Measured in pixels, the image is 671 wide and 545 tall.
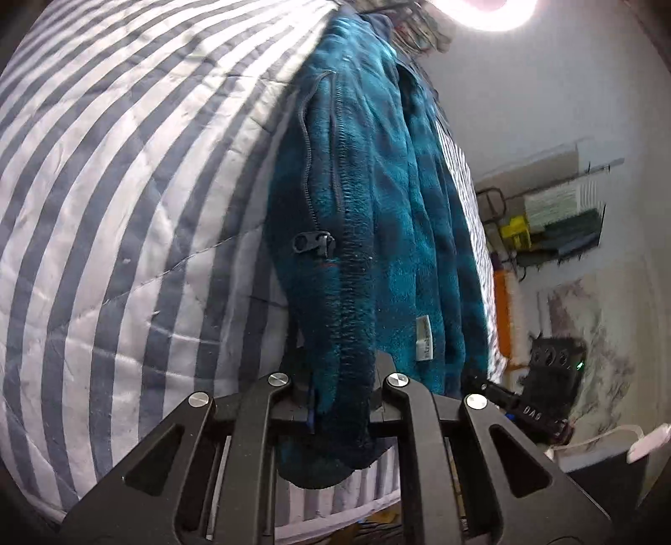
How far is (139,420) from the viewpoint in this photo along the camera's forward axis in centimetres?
7.2

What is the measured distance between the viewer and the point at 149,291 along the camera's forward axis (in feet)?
0.301

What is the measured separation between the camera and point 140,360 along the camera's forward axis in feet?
0.268

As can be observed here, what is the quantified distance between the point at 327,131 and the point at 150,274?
111mm

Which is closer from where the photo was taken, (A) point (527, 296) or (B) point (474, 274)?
(B) point (474, 274)

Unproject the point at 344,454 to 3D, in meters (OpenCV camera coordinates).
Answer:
(0.004, 0.072, 0.080)

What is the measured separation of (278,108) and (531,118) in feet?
7.448

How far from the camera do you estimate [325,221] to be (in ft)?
0.334

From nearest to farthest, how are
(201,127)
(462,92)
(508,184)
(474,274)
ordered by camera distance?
(201,127) → (474,274) → (462,92) → (508,184)

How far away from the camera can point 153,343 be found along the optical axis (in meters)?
0.088

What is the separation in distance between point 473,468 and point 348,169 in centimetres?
12.6

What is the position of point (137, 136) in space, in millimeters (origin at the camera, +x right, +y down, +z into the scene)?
(-105, -70, 93)

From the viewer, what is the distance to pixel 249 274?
12.9cm

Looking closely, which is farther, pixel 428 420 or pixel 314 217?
pixel 314 217

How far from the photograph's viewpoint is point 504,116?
4.720ft

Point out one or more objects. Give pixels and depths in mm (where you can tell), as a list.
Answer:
- small label [426,340]
- striped quilt [126,189]: 89 mm
- teal fleece jacket [378,218]

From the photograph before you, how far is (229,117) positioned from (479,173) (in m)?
2.521

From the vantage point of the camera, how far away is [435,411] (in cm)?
6.4
